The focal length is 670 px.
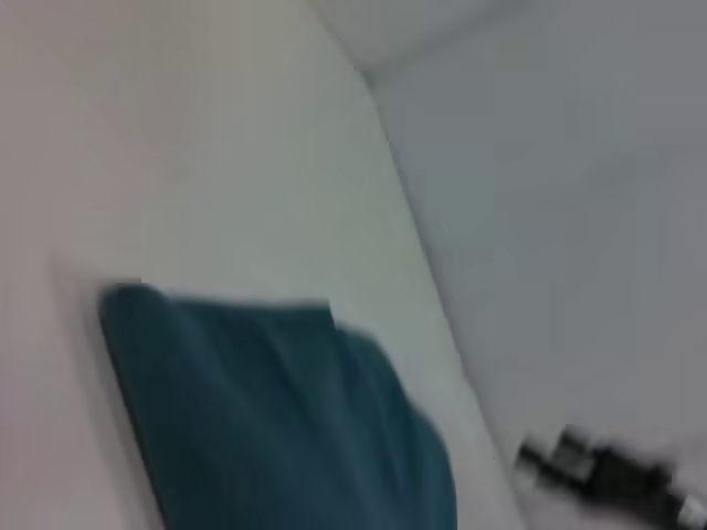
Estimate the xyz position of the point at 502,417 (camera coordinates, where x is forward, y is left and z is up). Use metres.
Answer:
(0.886, -0.205, -0.196)

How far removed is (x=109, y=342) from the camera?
0.999 ft

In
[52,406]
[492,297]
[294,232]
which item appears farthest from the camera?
[492,297]

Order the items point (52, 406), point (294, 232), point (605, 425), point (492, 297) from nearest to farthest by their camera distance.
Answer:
point (52, 406), point (294, 232), point (605, 425), point (492, 297)

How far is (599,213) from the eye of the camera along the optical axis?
90.9 centimetres

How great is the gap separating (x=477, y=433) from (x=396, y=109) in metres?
0.583

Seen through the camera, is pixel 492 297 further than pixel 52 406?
Yes

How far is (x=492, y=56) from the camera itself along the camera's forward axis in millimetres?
1096

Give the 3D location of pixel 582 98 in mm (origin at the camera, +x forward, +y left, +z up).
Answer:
(984, -343, 247)

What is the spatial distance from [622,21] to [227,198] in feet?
2.558

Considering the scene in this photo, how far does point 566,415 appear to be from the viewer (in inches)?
33.22

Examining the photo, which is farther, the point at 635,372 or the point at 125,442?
the point at 635,372

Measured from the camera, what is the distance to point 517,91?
1.050m

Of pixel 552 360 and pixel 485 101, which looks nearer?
pixel 552 360

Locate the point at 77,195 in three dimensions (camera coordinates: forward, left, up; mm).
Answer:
(331, 131, 36)

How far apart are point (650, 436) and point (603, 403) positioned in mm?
62

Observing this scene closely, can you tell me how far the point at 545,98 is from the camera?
1017 millimetres

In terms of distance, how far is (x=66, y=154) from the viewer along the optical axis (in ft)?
1.107

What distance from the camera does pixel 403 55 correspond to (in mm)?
1137

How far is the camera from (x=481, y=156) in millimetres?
1046

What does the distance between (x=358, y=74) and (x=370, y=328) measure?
2.082ft

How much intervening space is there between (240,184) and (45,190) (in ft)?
0.700

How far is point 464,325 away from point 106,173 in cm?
68.2
